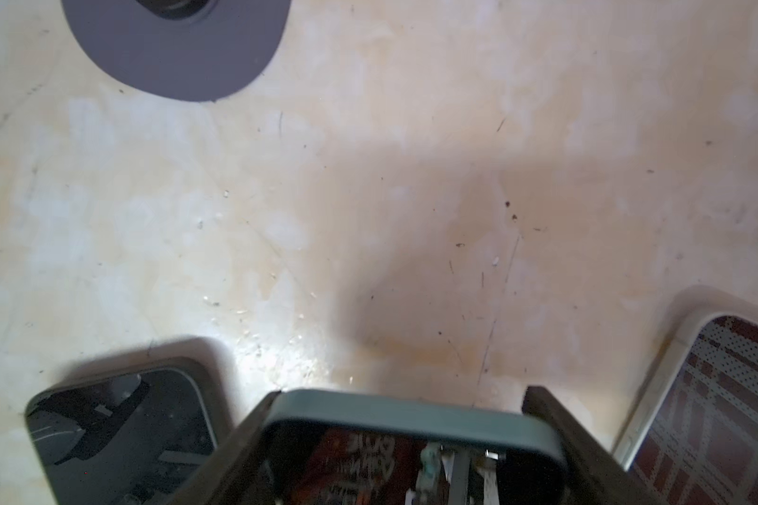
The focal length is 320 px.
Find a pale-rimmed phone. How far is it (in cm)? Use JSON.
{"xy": [741, 424], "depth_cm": 11.8}
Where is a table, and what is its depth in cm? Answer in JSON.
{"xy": [390, 179], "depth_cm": 11.9}
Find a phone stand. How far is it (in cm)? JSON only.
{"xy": [173, 47], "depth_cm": 11.5}
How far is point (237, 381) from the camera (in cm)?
12.8
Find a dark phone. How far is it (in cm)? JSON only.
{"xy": [128, 438], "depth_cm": 12.3}
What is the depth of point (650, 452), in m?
0.121
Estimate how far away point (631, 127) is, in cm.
11.6
